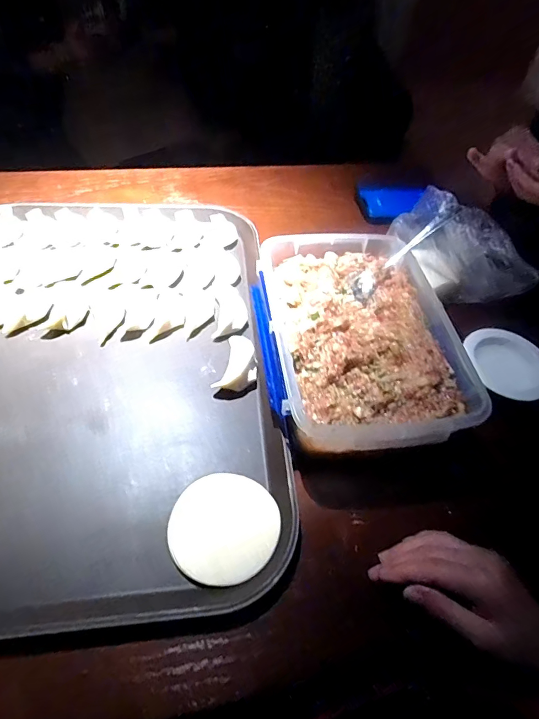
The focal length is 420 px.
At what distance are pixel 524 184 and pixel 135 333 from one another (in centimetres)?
49.9

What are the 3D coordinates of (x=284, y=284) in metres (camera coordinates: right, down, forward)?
(0.016, -0.080, 0.449)

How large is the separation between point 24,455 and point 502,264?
0.591 m

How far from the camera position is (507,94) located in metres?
0.486

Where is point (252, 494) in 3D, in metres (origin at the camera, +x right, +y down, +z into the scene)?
(-0.015, 0.117, 0.363)

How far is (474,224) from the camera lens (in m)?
0.571

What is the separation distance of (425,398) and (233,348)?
19.8 centimetres

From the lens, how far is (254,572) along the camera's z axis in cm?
32.1

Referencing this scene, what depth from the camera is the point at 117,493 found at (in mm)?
359

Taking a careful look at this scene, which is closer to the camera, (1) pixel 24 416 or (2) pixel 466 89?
(1) pixel 24 416

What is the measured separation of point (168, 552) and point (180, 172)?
22.54 inches

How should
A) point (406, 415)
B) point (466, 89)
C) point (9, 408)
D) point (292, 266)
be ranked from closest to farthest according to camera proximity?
1. point (406, 415)
2. point (9, 408)
3. point (292, 266)
4. point (466, 89)

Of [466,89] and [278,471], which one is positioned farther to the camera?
[466,89]

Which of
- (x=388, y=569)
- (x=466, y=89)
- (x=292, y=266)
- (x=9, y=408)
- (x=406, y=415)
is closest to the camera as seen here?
(x=388, y=569)

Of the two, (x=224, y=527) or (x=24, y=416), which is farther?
(x=24, y=416)

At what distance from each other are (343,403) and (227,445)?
0.376ft

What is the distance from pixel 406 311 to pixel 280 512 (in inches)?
8.90

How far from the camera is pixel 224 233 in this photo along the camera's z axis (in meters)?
0.576

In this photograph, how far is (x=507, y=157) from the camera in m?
0.512

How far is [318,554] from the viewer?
347 millimetres

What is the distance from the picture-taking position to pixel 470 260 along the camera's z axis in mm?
513

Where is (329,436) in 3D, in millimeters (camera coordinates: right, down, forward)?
(47, 60, 327)

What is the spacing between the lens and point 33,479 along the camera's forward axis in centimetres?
35.8
